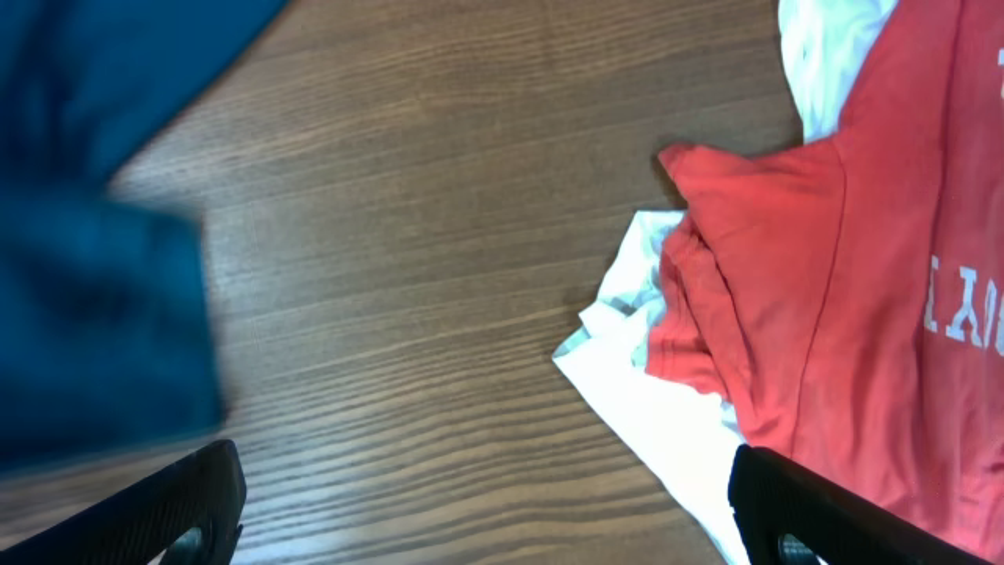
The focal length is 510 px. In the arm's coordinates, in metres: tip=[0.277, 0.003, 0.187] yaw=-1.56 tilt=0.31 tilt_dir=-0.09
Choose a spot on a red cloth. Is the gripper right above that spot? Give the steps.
Red cloth: at (863, 386)
Where the gripper would land: (488, 299)
Offset right in the image ≈ 0.214 m
Offset up in the image ≈ -0.049 m
Image right, in the arm's axes = (cos(yaw), sin(yaw)) = (cos(-1.56), sin(-1.56)) = (0.011, -1.000)
Image up, in the arm's axes = (-sin(yaw), cos(yaw)) = (1.000, 0.011)
Move = offset right × image right + offset up × image up = 0.214 × (0.011, -1.000) + (-0.049) × (1.000, 0.011) = (-0.047, -0.215) m
New position = tip + move = (0.277, 0.003) + (-0.047, -0.215) = (0.230, -0.212) m
Distance to move = √((-0.047)² + (-0.215)²) = 0.220 m
Lined up (within 0.02 m)? 0.220 ≥ 0.02, so no
